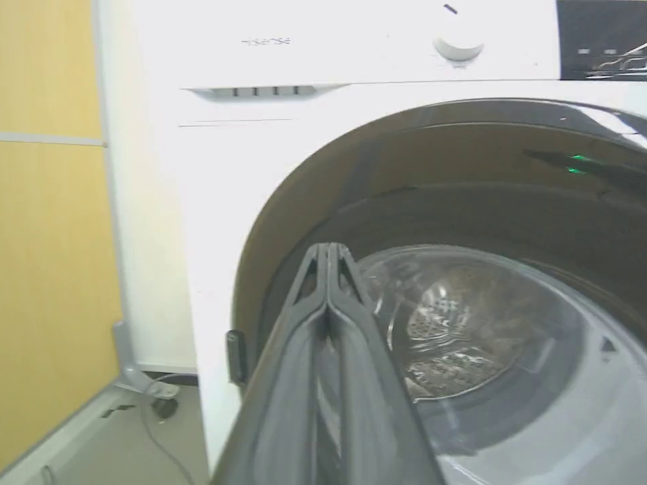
<question>farther from camera: the point at (373, 107) or the point at (174, 362)?</question>
<answer>point at (174, 362)</answer>
<question>The point at (197, 94) or the point at (102, 376), farther from camera?</question>
<answer>point at (102, 376)</answer>
<question>Compared with the point at (122, 93), is the point at (46, 68) farther from the camera?</question>
<answer>No.</answer>
<question>The point at (293, 65) — depth? Answer in centimetres. Just the number.</question>
<answer>33.2</answer>
<question>what's the real distance the point at (293, 65) to the point at (102, 376)
Answer in centimetres. Just the number.</question>
<answer>104.4</answer>
